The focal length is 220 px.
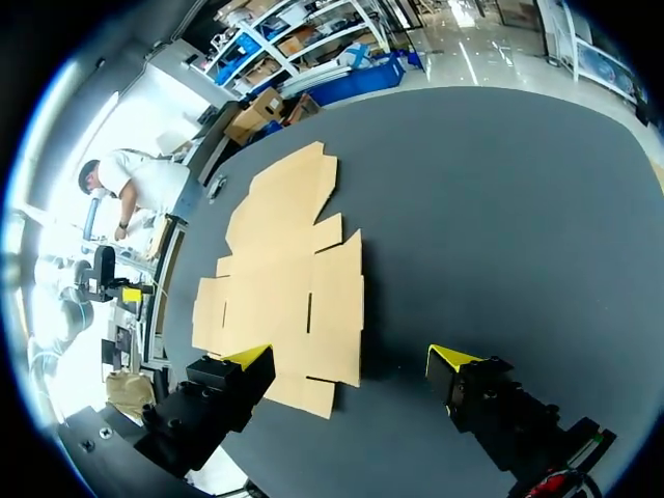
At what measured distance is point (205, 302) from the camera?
349 millimetres

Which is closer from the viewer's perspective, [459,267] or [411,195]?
[459,267]

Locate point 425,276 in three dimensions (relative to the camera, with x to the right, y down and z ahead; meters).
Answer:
(0.069, 0.009, 0.185)

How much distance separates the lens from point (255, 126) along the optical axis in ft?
5.00

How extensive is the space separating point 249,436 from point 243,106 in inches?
96.34

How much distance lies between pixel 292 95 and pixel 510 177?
104.96 inches

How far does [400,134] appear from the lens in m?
0.26

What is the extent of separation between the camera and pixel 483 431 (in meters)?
0.04

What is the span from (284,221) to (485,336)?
28.9 cm

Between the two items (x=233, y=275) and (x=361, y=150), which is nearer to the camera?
(x=361, y=150)

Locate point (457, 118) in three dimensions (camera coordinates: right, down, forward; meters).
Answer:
(0.146, -0.198, 0.218)

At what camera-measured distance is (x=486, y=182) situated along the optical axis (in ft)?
0.59

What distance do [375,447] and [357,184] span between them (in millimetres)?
295

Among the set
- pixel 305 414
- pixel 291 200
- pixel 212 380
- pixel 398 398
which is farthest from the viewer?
pixel 291 200

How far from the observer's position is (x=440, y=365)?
86 millimetres

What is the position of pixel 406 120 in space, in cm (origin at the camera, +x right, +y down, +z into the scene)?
(8.4, -21.1, 25.9)

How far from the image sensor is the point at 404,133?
0.25 metres

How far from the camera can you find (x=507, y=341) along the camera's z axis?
131 mm

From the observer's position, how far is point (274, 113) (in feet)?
5.03

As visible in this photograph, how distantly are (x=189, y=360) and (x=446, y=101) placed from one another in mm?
703

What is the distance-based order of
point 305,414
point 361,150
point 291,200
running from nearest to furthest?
point 305,414 < point 361,150 < point 291,200

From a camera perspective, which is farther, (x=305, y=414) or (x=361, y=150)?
(x=361, y=150)

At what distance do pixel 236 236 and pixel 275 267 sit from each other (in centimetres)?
15.4
